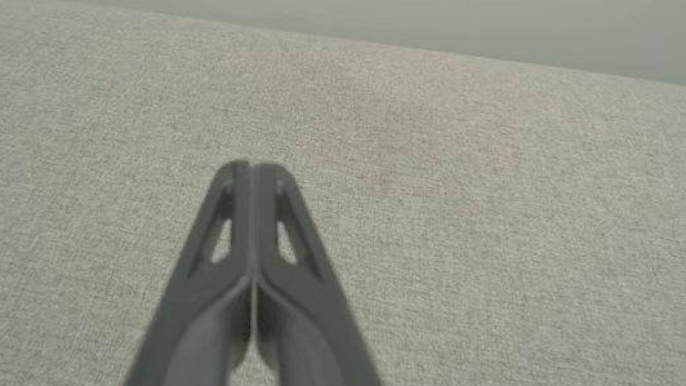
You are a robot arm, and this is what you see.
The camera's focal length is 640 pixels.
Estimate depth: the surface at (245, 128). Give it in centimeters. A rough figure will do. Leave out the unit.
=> 34
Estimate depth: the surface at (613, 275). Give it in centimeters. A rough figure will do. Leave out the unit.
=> 32
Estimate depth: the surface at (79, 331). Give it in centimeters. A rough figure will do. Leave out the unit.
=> 24
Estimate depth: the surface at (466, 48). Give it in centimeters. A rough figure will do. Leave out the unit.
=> 67
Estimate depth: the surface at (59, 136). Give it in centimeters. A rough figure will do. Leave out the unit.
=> 31
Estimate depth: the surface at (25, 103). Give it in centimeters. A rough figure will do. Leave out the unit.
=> 32
